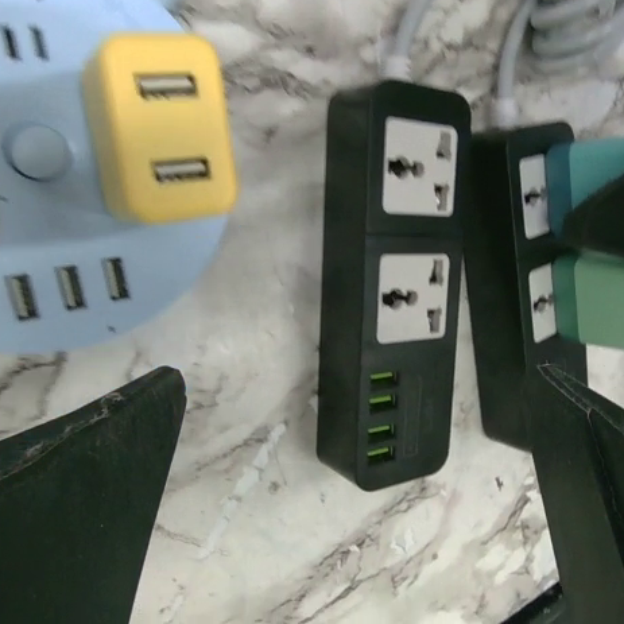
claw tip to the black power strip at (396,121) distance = 0.11 m
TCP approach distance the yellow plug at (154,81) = 0.04 m
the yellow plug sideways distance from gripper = Left by 0.04 m
